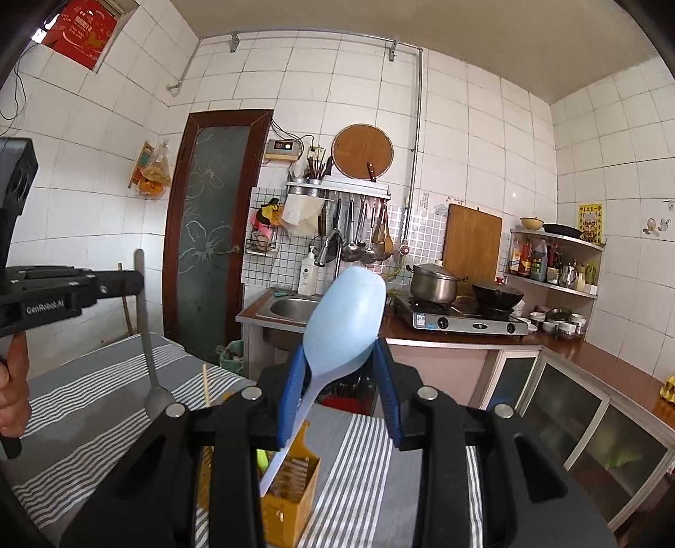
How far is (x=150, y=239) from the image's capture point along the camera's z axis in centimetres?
149.2

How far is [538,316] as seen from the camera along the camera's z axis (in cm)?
141.5

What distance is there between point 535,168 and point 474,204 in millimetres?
754

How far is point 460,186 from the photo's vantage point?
148.9 centimetres

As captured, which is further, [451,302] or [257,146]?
[257,146]

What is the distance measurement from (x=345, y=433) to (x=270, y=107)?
5.757 ft

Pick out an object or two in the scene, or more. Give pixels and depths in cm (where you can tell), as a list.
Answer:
- wooden chopstick [206,386]
- yellow slotted utensil basket [298,506]
- pale blue plastic spoon [344,321]: 11.8 cm

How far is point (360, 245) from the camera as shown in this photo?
1.438 metres

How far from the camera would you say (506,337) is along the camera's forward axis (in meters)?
1.118

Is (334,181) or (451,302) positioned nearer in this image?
(451,302)

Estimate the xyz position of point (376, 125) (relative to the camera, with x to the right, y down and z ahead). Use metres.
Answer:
(0.241, -0.951, 1.422)

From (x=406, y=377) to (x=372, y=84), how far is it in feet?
6.105

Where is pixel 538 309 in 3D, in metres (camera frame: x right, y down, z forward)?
(1.544, 0.249, 1.550)

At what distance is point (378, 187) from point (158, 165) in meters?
1.432

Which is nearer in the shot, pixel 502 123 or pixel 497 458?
pixel 497 458

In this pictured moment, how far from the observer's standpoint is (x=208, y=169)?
1.457 metres

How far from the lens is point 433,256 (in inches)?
60.63

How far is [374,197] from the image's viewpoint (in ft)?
4.757
